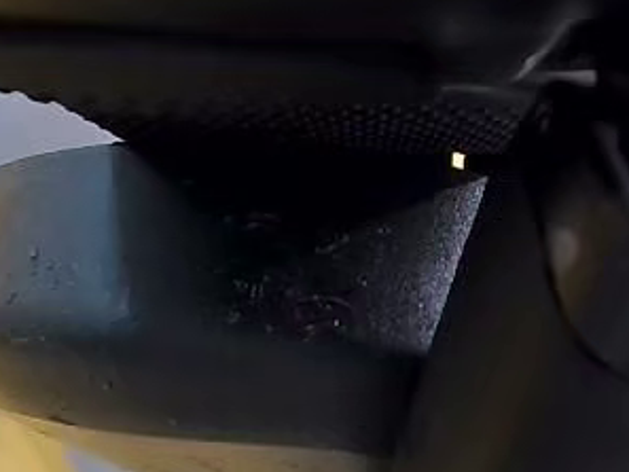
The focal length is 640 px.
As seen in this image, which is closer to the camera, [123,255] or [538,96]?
[538,96]

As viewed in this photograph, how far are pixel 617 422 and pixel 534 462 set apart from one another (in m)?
0.011

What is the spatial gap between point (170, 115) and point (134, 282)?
0.104ft

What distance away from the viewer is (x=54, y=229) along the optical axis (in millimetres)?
108

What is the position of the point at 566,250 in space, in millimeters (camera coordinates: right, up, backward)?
(25, -2, -63)

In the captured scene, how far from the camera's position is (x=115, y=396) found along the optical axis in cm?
10.0

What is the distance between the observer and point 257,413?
9.4 cm

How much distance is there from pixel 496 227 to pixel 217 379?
0.154ft

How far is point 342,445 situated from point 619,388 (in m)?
0.044

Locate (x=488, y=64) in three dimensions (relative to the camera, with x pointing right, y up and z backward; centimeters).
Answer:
(1.6, 1.6, -6.1)

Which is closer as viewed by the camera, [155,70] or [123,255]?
[155,70]

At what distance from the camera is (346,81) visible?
0.211 feet

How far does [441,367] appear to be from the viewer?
0.264ft

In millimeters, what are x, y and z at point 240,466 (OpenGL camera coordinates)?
(-12, -37, -102)

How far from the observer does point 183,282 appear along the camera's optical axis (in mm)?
99

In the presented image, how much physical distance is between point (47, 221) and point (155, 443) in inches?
1.58

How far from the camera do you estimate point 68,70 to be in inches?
2.72

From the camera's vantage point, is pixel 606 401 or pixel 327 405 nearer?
pixel 606 401

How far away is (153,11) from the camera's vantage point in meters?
0.062

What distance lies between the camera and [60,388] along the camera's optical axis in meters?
0.103

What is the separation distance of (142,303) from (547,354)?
6.1cm
